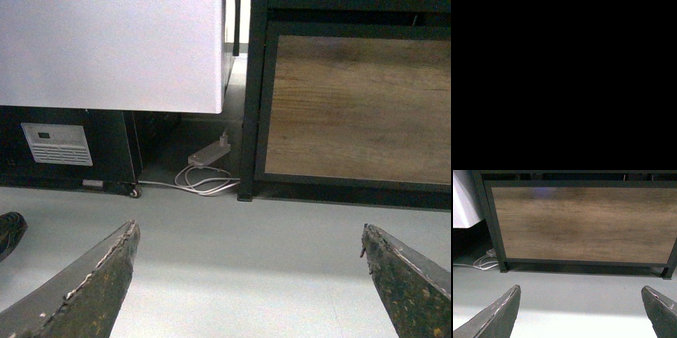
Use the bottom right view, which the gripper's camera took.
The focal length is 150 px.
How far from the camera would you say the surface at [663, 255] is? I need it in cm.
79.1 centimetres
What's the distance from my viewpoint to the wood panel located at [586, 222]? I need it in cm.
73.2 centimetres
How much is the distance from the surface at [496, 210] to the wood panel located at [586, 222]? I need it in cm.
45.0 centimetres
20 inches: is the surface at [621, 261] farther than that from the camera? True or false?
true
